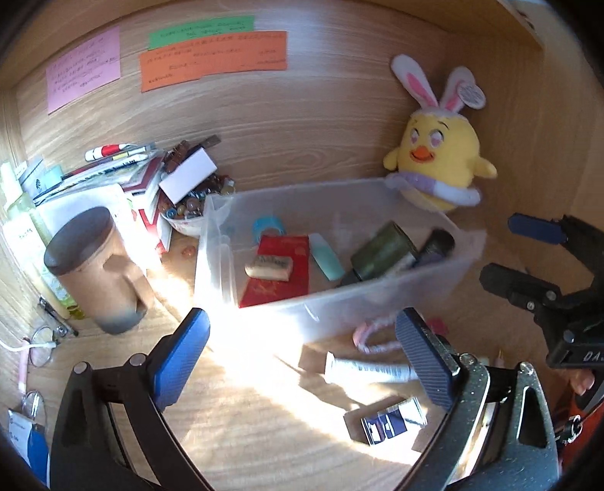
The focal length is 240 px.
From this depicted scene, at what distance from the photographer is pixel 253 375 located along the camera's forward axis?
0.179 meters

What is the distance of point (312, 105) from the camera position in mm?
317

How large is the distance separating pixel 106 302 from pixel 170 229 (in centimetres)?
16.2

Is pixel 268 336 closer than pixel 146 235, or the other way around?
pixel 268 336

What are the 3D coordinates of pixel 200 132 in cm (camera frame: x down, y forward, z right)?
(-16.3, 29.0, -14.7)

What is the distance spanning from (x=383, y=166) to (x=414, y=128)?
0.380ft

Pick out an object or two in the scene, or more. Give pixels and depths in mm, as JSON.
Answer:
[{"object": "yellow plush chick", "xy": [441, 158], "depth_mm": 289}, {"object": "red packet", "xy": [299, 273], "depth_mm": 220}]

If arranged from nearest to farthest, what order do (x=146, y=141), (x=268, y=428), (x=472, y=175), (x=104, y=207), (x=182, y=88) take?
1. (x=268, y=428)
2. (x=104, y=207)
3. (x=182, y=88)
4. (x=146, y=141)
5. (x=472, y=175)

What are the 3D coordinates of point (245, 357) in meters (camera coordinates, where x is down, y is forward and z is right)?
(0.101, 0.191, -0.050)

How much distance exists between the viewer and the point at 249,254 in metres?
0.289

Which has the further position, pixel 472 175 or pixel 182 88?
pixel 472 175

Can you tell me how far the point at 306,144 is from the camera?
358 millimetres

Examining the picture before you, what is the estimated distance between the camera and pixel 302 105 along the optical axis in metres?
0.313

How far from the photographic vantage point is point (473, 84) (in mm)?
253

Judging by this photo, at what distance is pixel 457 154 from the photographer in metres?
0.275

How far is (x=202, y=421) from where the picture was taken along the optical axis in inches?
5.55

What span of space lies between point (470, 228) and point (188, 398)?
1.536ft

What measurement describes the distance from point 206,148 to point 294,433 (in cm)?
35.7
